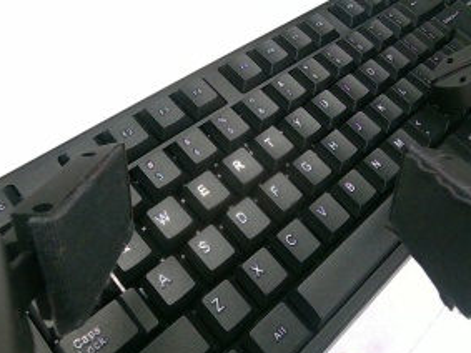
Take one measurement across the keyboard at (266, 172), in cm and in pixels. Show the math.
Physical size ~ 13.0 cm
Edges: (208, 65), (348, 322)
Size in the image = sqrt((348 - 208)**2 + (322 - 65)**2) = 293 px
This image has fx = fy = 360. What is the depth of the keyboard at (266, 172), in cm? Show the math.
Depth = focal length * physical size / size in the image = 360 * 13.0 / 293 = 16.0 cm
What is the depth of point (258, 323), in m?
0.125
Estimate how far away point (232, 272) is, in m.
0.135
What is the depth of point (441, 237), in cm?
8.4
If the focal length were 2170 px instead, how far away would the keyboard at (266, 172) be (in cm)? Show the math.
Depth = focal length * physical size / size in the image = 2170 * 13.0 / 293 = 96.3 cm
